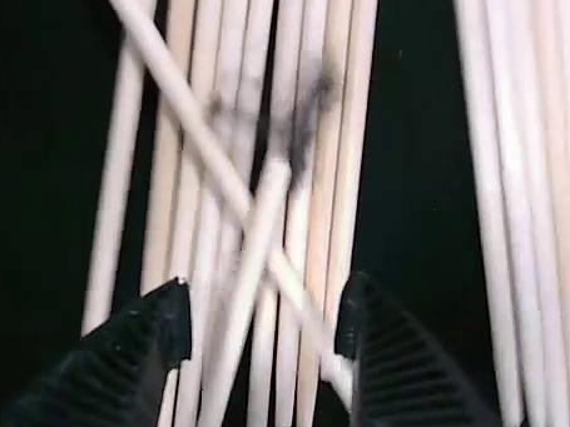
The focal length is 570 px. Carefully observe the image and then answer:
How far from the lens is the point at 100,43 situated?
0.129 meters

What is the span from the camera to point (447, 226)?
15.0 centimetres

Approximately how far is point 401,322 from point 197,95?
0.069 meters

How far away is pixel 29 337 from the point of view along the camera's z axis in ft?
0.460

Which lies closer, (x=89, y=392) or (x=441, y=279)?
(x=89, y=392)

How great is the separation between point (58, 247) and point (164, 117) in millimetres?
42

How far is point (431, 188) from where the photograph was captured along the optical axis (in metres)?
0.147

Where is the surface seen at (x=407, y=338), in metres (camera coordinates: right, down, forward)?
(0.023, 0.024, 0.109)

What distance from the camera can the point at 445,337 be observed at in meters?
0.156

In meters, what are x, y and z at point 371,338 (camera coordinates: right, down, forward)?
(0.016, 0.024, 0.109)

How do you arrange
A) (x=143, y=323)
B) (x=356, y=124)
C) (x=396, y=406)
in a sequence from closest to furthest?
(x=396, y=406)
(x=143, y=323)
(x=356, y=124)

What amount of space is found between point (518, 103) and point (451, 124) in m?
0.016

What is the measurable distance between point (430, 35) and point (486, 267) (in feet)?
0.198

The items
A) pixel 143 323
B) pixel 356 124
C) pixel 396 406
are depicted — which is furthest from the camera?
pixel 356 124

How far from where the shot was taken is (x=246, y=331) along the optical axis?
0.149 metres

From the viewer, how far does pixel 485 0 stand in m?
0.140

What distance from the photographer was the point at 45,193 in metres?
0.134

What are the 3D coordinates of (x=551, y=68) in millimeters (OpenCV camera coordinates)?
(63, -35, 143)

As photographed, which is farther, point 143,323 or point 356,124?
point 356,124

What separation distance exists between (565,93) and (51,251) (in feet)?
0.431

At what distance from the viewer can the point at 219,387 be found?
0.477 ft

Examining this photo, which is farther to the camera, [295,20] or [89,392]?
[295,20]

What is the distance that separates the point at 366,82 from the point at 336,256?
4.3 centimetres
